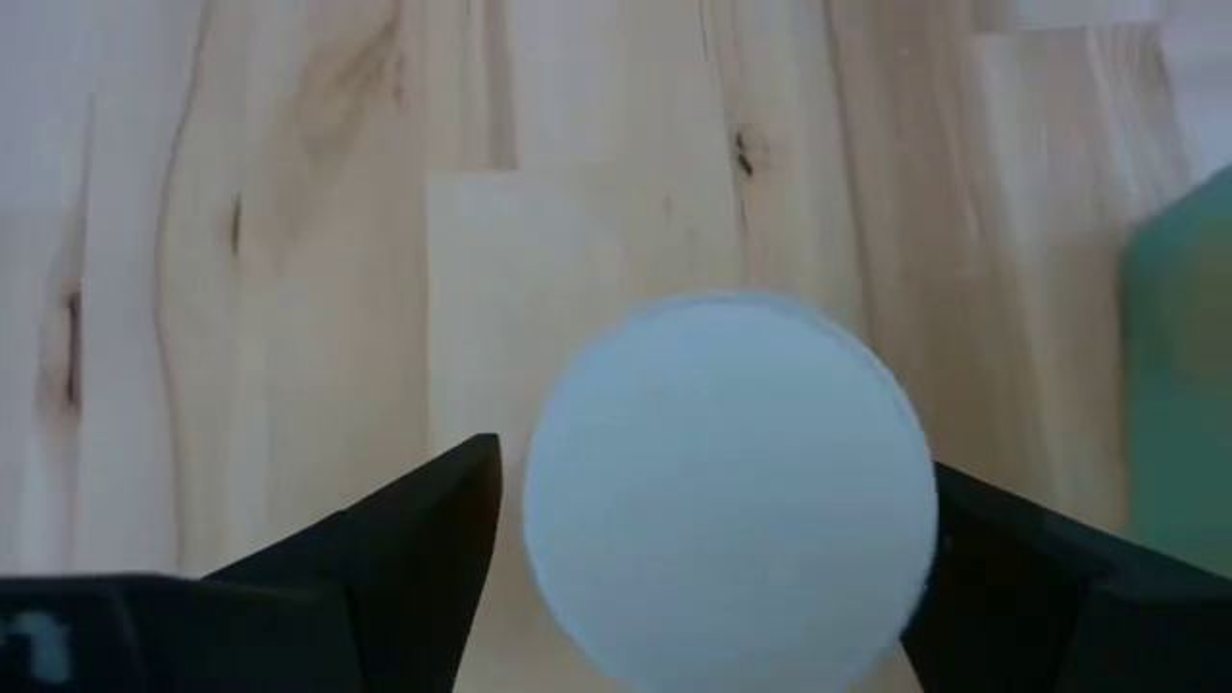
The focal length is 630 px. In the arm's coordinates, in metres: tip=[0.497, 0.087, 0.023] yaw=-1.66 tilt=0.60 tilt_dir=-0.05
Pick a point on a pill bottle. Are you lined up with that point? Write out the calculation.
Pill bottle: at (728, 489)
Spot straight below the gripper: (678, 462)
Gap right in the picture ≈ 0.003 m
Gap up in the picture ≈ -0.006 m
Picture right, in the arm's axes = (cos(yaw), sin(yaw)) = (cos(-1.66), sin(-1.66)) = (-0.089, -0.996)
Picture up, in the arm's axes = (-sin(yaw), cos(yaw)) = (0.996, -0.089)
Move = gap right * picture right + gap up * picture up = 0.003 * (-0.089, -0.996) + (-0.006) * (0.996, -0.089) = (-0.006, -0.002) m
Target = tip + move = (0.497, 0.087) + (-0.006, -0.002) = (0.491, 0.085) m
Length of the move = sqrt((-0.006)^2 + (-0.002)^2) = 0.006 m
Lined up (within 0.02 m)? 0.006 < 0.02, so yes
